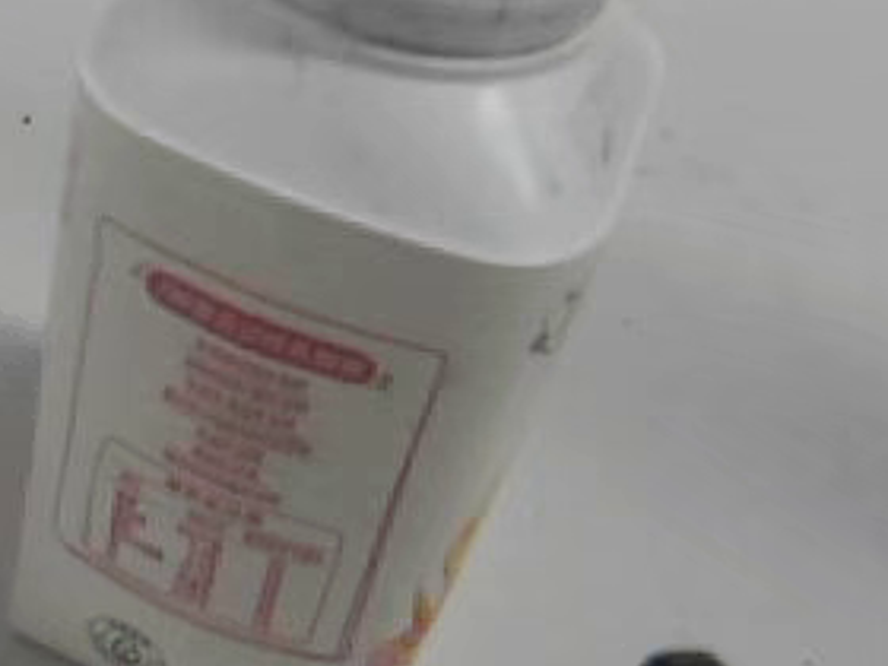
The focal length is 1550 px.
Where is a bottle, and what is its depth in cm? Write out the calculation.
Position in the image: (363, 103)
Endpoints: (77, 113), (566, 333)
Span in pixels = sqrt((566 - 77)**2 + (333 - 113)**2) = 536 px
True span ~ 5.4 cm
Depth = focal length * true span / span in pixels = 1550 * 5.4 / 536 = 15.6 cm
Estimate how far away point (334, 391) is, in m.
0.159
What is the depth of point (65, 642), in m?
0.213
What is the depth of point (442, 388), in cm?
15.6
